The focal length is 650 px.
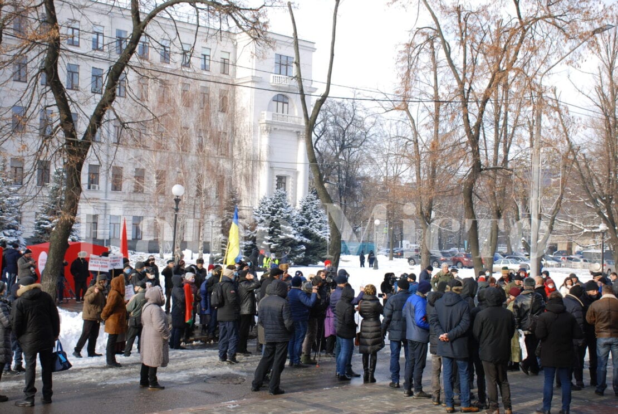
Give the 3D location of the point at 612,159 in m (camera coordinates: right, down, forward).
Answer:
(15.49, -2.44, 33.03)

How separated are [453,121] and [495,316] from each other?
17.4m

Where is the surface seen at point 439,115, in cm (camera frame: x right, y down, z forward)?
(528, -369, 2619)

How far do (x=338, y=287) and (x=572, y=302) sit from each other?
419cm

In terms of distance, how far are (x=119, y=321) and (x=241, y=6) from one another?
8.76 m

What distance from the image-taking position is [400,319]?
35.8 ft

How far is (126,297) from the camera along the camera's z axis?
14250mm

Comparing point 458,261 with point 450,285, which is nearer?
point 450,285

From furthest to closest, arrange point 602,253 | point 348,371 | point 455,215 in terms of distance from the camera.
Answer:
point 455,215
point 602,253
point 348,371

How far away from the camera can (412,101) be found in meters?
28.0

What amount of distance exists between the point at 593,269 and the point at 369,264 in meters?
15.4

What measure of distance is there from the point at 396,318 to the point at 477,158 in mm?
15451

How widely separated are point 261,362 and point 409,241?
43.4 meters

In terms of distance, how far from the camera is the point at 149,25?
39.9 metres

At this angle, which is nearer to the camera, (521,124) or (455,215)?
(521,124)

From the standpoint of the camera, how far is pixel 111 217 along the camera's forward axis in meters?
55.8

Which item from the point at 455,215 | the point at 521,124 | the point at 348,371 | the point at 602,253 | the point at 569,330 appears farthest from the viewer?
the point at 455,215

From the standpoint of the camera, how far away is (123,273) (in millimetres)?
18188

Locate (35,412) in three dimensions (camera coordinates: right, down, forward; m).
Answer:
(-3.70, 2.77, 8.75)

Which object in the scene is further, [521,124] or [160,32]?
[160,32]

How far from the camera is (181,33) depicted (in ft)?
167

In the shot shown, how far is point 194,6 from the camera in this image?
1650 cm

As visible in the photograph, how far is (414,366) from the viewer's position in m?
10.6
